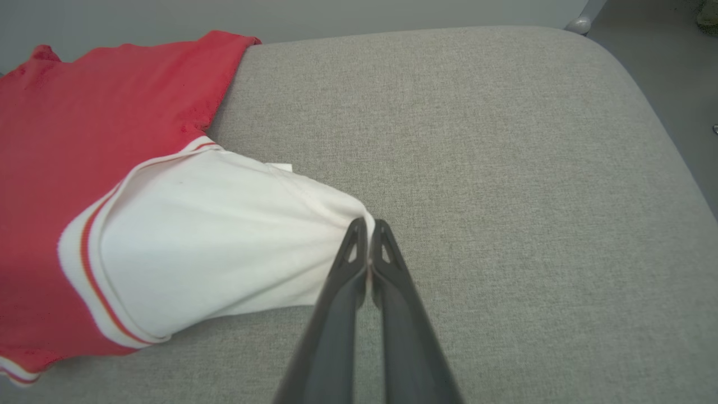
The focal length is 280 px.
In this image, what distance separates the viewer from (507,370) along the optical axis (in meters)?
0.149

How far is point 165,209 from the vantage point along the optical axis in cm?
13.4

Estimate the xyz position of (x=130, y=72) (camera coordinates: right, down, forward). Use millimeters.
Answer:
(-211, -119, 247)

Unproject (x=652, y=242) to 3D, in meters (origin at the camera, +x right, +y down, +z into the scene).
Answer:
(0.200, 0.029, 0.178)

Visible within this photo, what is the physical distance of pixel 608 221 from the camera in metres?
0.184

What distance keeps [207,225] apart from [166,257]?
0.023 meters

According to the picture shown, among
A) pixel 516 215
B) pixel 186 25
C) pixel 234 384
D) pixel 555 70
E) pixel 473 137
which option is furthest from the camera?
pixel 186 25

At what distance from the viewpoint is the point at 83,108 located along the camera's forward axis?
222 millimetres

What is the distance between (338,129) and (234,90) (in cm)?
10.7

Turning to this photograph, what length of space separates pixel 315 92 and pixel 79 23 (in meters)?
0.528

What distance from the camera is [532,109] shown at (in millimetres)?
227

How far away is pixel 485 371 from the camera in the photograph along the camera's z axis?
148 mm

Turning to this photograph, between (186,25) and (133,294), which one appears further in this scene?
(186,25)

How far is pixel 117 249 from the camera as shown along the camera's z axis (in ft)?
0.420

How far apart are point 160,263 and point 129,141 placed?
0.430 feet

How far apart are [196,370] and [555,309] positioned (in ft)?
0.691

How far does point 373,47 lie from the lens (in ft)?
0.880

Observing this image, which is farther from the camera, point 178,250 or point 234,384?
point 234,384

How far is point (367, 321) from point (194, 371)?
100 mm

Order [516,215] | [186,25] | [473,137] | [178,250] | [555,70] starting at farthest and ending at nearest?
[186,25]
[555,70]
[473,137]
[516,215]
[178,250]

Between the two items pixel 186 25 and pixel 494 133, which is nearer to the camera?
pixel 494 133

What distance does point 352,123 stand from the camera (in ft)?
0.723

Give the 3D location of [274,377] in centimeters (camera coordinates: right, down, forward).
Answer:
(-4.6, 9.7, 14.8)
